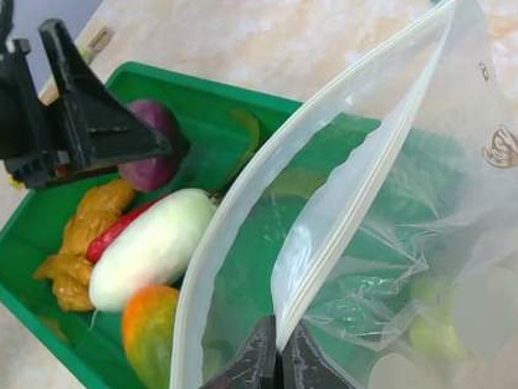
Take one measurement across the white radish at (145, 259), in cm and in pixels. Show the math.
True size ≈ 12.6 cm
Opposite edges: (97, 308), (209, 197)
Size in pixels = √((209 − 97)² + (308 − 197)²) = 158 px
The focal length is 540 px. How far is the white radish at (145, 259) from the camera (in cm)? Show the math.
Distance from the camera = focal length × true size / size in pixels = 540 × 12.6 / 158 = 43.1 cm
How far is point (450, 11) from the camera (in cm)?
18.9
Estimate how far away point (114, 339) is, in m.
0.433
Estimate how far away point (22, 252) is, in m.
0.502
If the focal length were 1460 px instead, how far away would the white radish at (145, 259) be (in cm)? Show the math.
Distance from the camera = focal length × true size / size in pixels = 1460 × 12.6 / 158 = 116.4 cm
